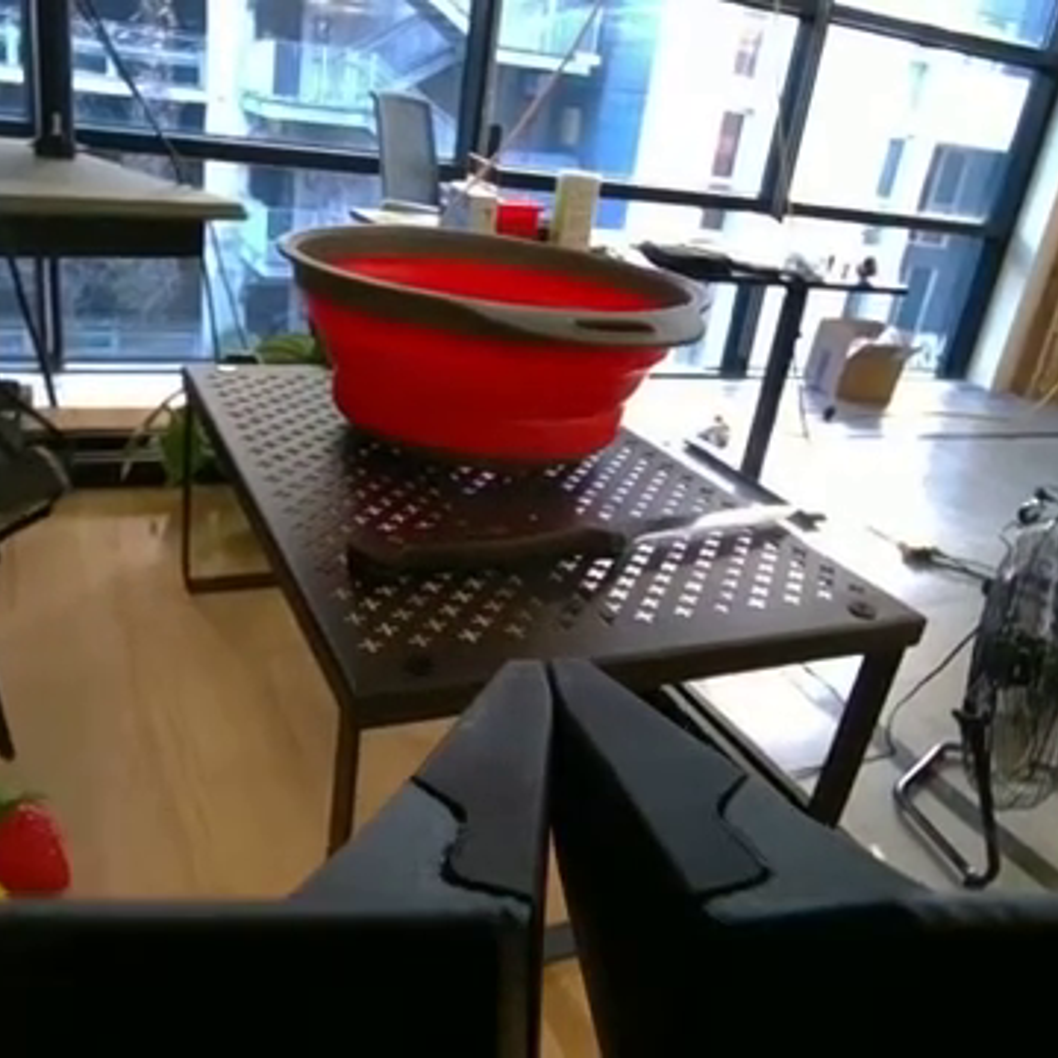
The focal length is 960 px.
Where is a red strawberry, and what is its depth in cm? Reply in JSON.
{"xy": [16, 853], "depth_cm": 34.8}
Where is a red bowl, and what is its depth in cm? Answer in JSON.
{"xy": [498, 336], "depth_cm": 35.3}
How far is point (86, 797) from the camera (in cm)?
40.8
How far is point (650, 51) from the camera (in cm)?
361.8
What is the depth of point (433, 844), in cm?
6.4
